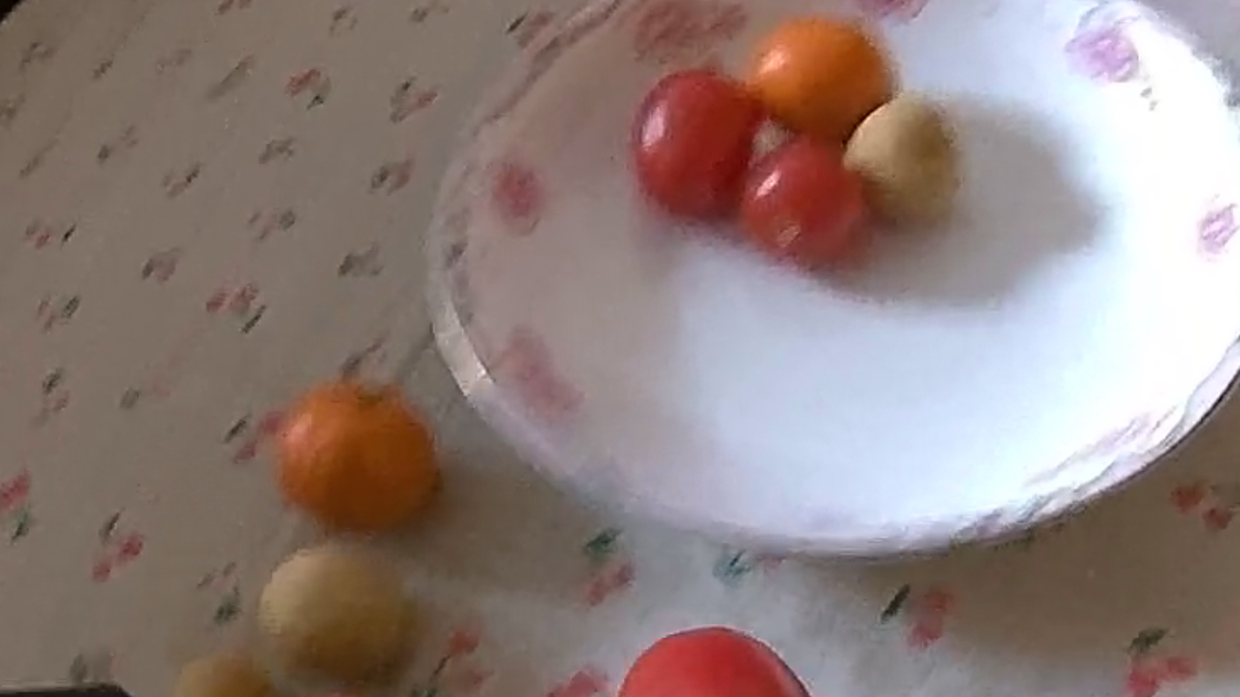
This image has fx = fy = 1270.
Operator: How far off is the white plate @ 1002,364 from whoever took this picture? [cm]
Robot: The white plate @ 1002,364 sits about 27.0 centimetres away.
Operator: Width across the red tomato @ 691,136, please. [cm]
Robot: Something like 2.9 centimetres.
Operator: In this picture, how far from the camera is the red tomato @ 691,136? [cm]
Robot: Somewhere near 28.6 centimetres.
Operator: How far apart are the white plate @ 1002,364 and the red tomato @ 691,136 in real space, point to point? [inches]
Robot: About 3.5 inches.
